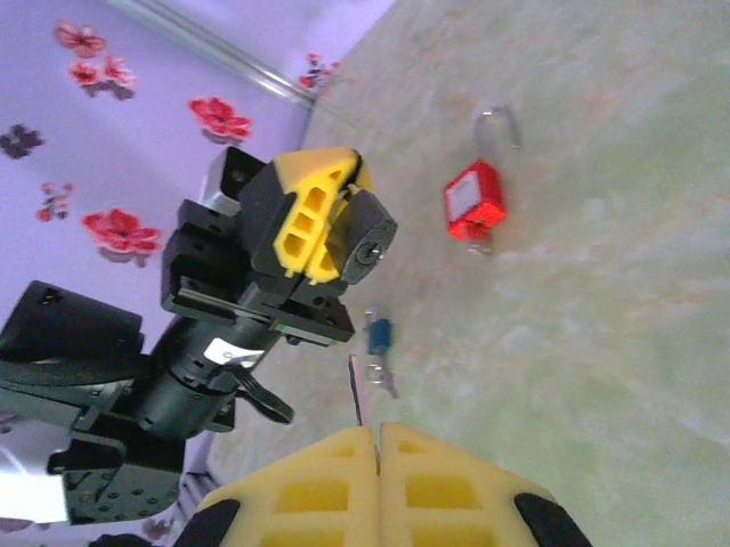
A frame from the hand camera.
farther of the blue-headed key at (379, 335) and the black lock at (367, 242): blue-headed key
farther of pixel (83, 408) and pixel (453, 213): pixel (453, 213)
farther of pixel (242, 161) and pixel (216, 133): pixel (216, 133)
farther of pixel (347, 326) and the red padlock at (473, 204): red padlock at (473, 204)
farther of pixel (260, 307) and pixel (148, 335): pixel (148, 335)
d(the blue-headed key at (379, 335), the red padlock at (473, 204)) (mm): 133
